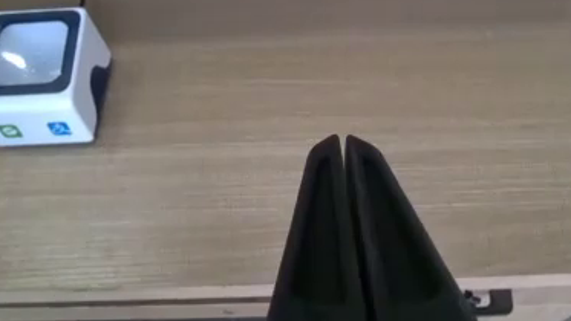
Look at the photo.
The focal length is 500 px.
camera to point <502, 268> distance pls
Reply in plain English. Depth: 38.3cm.
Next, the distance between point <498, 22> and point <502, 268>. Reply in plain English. Just about 26.6cm.
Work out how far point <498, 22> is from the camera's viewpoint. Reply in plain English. Looks like 51.3cm.
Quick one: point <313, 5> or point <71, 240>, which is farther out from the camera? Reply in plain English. Point <313, 5> lies farther out.
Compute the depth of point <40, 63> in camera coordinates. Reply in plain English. The depth is 42.8cm.
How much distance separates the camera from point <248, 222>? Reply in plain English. Somewhere near 41.0cm.
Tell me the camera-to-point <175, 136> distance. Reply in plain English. Its depth is about 45.4cm.
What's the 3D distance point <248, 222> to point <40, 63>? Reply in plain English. I'd say 22.1cm.
